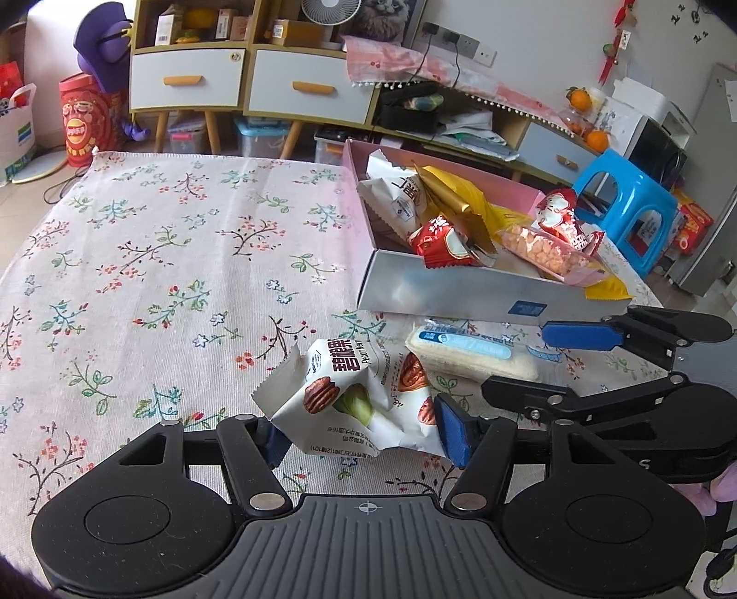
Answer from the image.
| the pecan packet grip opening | 4.5 cm |
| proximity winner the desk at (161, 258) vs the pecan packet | the pecan packet |
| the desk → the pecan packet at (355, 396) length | 18.4 cm |
